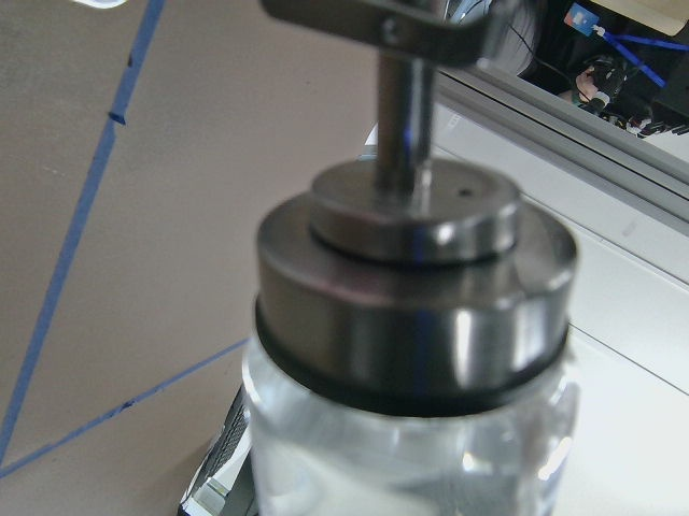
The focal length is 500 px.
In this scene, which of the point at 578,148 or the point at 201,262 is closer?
the point at 201,262

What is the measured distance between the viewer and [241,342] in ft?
2.101

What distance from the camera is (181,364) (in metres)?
0.513

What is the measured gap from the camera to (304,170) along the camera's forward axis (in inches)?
20.10

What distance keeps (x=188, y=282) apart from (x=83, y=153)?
19.0 centimetres

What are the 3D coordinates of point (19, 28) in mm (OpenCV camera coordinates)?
(-126, -89, 192)

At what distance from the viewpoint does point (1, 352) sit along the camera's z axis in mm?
280

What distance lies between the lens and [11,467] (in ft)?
1.144

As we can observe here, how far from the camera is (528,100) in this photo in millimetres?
529

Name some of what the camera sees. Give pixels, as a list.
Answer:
- blurred metal collar [415, 311]

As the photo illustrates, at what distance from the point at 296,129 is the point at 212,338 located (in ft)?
0.819

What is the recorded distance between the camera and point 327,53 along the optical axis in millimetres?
417

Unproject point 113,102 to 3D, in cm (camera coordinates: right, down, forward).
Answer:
(-11.8, -7.8, 25.2)

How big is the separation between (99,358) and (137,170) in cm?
16.0

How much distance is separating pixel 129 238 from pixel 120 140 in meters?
0.077

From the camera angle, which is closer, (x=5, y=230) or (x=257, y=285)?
(x=5, y=230)

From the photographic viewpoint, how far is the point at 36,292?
0.914ft

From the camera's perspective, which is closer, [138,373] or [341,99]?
[138,373]
